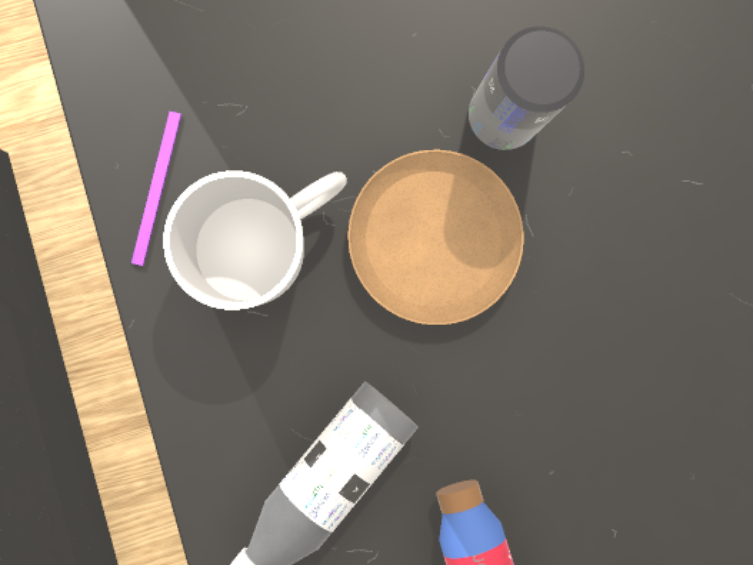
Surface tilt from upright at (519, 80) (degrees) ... 90
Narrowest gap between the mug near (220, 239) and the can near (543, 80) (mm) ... 102
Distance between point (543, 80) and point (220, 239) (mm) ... 260
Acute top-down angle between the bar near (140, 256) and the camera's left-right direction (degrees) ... 77
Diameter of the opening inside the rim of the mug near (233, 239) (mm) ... 80
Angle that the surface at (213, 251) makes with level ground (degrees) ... 0
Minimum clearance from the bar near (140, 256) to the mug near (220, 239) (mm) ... 30
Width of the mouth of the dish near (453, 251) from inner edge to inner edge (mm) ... 122
